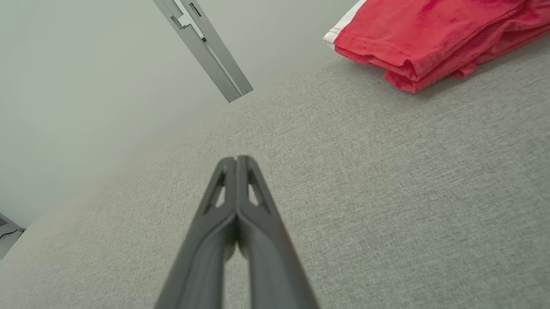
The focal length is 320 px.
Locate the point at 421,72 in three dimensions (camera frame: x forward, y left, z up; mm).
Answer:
(254, -109, 62)

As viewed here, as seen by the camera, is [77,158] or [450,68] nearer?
[450,68]

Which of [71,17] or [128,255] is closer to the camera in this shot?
[128,255]

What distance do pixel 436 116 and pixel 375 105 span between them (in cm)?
5.6

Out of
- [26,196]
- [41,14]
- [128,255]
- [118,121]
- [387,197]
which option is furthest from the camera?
[26,196]

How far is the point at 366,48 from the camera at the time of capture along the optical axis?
0.322 meters

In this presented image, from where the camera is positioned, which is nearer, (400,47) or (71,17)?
(400,47)

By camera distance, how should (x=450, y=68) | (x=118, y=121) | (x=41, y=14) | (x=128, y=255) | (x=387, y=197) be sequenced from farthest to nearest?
(x=118, y=121), (x=41, y=14), (x=128, y=255), (x=450, y=68), (x=387, y=197)

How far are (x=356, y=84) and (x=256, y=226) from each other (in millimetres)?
298

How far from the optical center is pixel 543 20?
9.35 inches

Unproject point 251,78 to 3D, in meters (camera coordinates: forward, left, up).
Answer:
(0.799, 0.060, 0.193)

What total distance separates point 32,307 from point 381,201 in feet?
1.381

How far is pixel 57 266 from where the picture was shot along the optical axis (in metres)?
0.392

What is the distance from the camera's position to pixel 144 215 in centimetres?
36.7

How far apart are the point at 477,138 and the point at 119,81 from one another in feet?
2.583

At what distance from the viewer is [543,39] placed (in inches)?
10.48

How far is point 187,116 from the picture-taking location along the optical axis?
2.799ft

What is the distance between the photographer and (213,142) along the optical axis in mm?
414

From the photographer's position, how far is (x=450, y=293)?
18.1 centimetres

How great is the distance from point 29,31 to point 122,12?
0.815 ft

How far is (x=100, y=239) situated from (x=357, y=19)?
401 millimetres

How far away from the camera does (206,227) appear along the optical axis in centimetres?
7.6

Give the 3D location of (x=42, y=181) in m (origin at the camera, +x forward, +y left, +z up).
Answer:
(0.969, 0.782, -0.096)
